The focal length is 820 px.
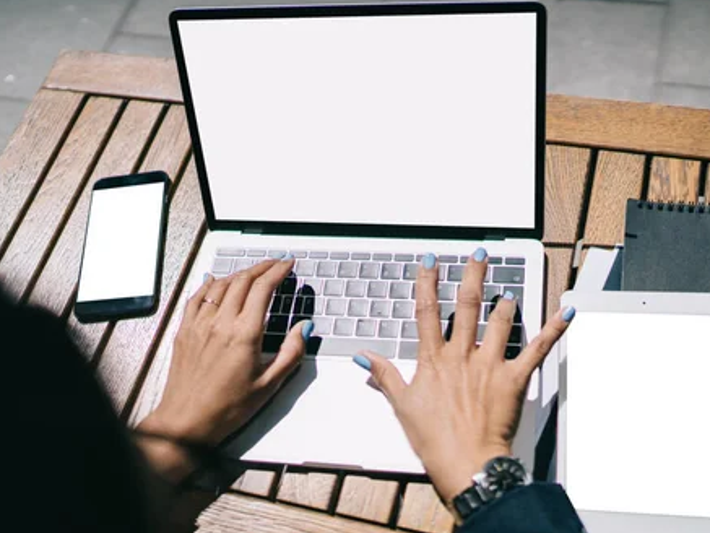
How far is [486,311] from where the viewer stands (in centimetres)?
101

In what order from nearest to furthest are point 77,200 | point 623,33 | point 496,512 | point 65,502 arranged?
point 65,502 < point 496,512 < point 77,200 < point 623,33

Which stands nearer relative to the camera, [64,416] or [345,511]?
[64,416]

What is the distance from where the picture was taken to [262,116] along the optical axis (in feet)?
3.49

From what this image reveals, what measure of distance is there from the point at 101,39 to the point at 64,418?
2350 millimetres

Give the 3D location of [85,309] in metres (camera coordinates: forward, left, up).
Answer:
(1.13, 0.37, -0.06)

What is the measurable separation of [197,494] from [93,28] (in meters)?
2.14

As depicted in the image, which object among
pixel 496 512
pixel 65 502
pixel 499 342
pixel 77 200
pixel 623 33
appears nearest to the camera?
pixel 65 502

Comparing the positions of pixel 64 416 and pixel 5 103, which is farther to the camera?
pixel 5 103

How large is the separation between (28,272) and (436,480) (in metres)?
0.69

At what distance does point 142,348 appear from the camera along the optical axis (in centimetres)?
110

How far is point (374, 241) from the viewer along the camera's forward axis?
3.65ft

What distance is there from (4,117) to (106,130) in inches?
53.4

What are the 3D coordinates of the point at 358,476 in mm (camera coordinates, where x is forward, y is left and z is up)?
(960, -4, -246)

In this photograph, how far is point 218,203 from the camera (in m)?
1.15

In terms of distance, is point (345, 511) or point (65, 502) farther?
point (345, 511)

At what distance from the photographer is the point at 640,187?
1.16m

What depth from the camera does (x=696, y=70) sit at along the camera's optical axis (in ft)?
7.41

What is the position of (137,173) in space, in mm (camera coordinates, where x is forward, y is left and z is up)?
(1284, 340, 146)

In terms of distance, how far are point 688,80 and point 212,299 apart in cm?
172

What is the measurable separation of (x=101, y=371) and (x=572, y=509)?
62cm

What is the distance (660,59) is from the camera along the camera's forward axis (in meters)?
2.31

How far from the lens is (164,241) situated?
1197 mm
